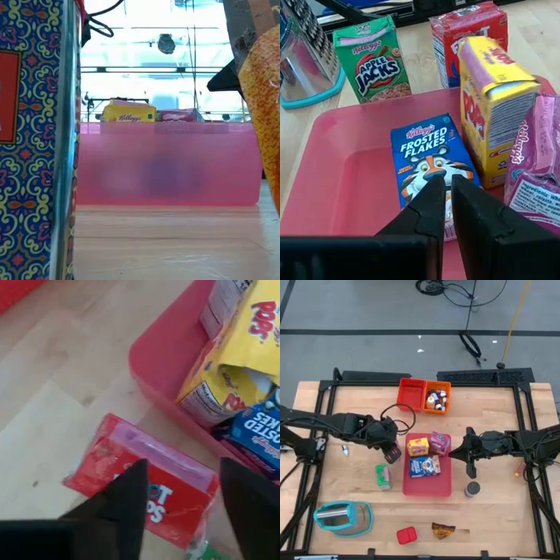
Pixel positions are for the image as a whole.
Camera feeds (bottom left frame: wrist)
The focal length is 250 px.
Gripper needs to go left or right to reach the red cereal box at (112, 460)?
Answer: left
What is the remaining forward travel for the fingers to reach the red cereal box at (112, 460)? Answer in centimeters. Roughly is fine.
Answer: 1
